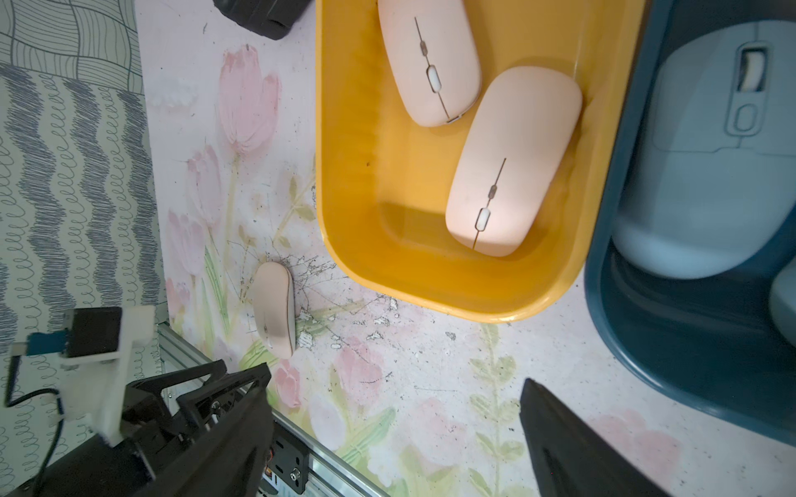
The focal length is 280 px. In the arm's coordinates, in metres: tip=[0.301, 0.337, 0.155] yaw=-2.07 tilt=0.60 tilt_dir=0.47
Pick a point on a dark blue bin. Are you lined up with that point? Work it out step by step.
Dark blue bin: at (695, 337)
Where the gripper would land, going straight down: (459, 322)
Gap right in the image ~ 0.113 m
Gap up in the image ~ -0.003 m
Image right, in the arm's axes = (cos(yaw), sin(yaw)) = (cos(-2.07), sin(-2.07)) = (-0.479, -0.878)
Image up, in the arm's axes = (-sin(yaw), cos(yaw)) = (0.878, -0.479)
Move = gap right * image right + gap up * image up = 0.113 * (-0.479, -0.878) + (-0.003) * (0.878, -0.479) = (-0.057, -0.098) m
Goal = tip + move = (0.301, 0.337) + (-0.057, -0.098) = (0.244, 0.239) m
Length of the move = sqrt((-0.057)**2 + (-0.098)**2) = 0.113 m
Lined up (within 0.02 m)? 0.113 >= 0.02, so no
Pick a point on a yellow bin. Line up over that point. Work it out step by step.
Yellow bin: at (385, 164)
Where the gripper would land, going straight down: (459, 322)
Gap right in the image ~ -0.083 m
Gap up in the image ~ 0.093 m
Image right, in the arm's axes = (cos(yaw), sin(yaw)) = (cos(-2.07), sin(-2.07)) = (-0.479, -0.878)
Image up, in the arm's axes = (-sin(yaw), cos(yaw)) = (0.878, -0.479)
Move = gap right * image right + gap up * image up = -0.083 * (-0.479, -0.878) + 0.093 * (0.878, -0.479) = (0.121, 0.028) m
Goal = tip + move = (0.301, 0.337) + (0.121, 0.028) = (0.422, 0.365) m
Length of the move = sqrt(0.121**2 + 0.028**2) = 0.124 m
Lined up already (within 0.02 m)? 0.124 >= 0.02, so no
